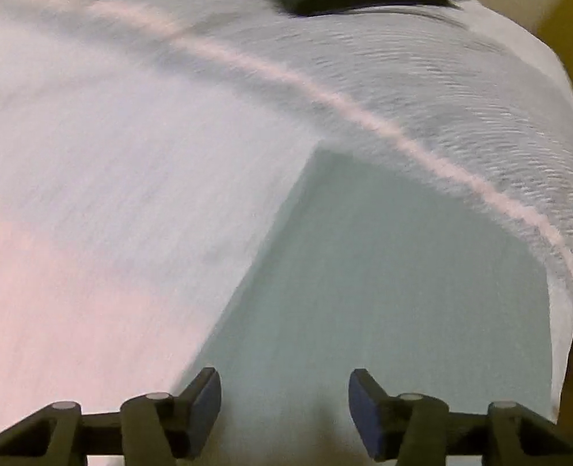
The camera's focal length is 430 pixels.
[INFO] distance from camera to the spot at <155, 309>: 31.1 cm.
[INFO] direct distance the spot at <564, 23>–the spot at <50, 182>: 160.8 cm.
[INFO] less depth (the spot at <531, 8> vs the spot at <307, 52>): The spot at <307, 52>.
